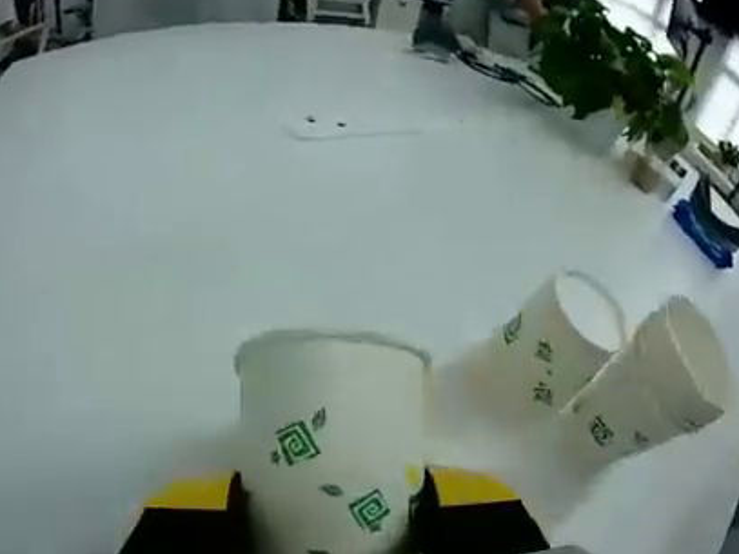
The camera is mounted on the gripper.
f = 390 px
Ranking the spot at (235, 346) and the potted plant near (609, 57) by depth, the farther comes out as the potted plant near (609, 57).
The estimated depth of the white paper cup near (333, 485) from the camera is 3.2 inches.
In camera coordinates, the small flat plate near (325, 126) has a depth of 16.6 inches.
